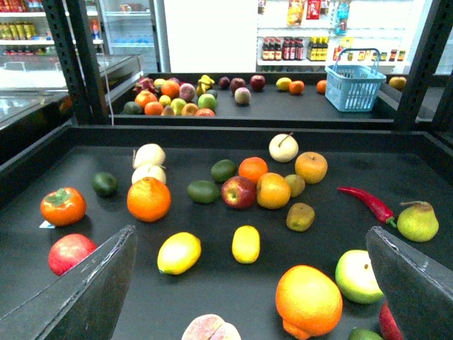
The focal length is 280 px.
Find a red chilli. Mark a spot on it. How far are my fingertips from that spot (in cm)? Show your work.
Where the fingertips would meet: at (248, 236), depth ≈ 10.0 cm
Red chilli: at (386, 216), depth ≈ 67.3 cm
Forward = object depth − fingertip depth = 67.3 − 10.0 = 57.3 cm
Right of the fingertips ≈ 37.6 cm
Down from the fingertips ≈ 8.1 cm
Distance = √(forward² + right² + down²) = √(57.3² + 37.6² + 8.1²) = 69.0 cm
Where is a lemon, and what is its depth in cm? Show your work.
Location: (180, 251)
Opposite edges: (160, 271), (195, 236)
Apparent size = √((195 − 160)² + (271 − 236)²) = 49 px
True size ≈ 9.6 cm
Distance = focal length × true size ÷ apparent size = 280 × 9.6 ÷ 49 = 54.9 cm
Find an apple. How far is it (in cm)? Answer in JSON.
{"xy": [354, 275], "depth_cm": 49.0}
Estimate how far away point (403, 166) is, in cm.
90.3
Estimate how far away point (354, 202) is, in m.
0.759
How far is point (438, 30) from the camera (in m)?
0.895
